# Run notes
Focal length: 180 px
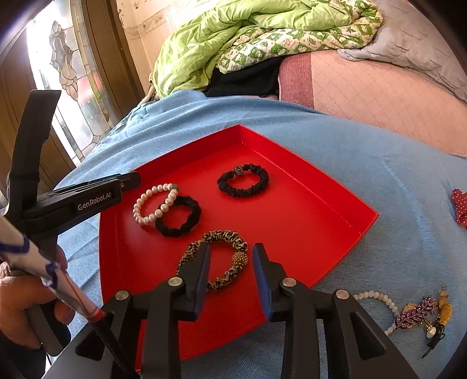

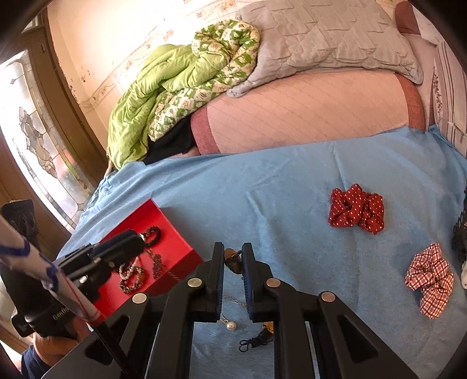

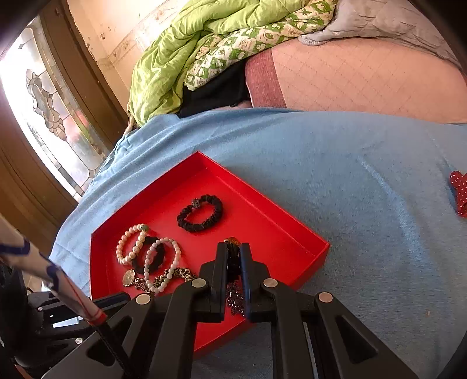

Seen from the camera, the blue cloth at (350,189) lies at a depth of 17.0 centimetres.
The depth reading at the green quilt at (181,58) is 41.0 centimetres.
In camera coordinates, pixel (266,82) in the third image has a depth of 36.5 centimetres.
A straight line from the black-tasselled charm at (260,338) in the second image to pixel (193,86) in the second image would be 62.3 centimetres long.
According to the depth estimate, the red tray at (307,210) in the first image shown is 17.4 centimetres from the camera.
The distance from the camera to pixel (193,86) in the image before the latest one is 47.4 centimetres.
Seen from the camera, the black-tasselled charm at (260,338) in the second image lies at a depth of 15.3 centimetres.
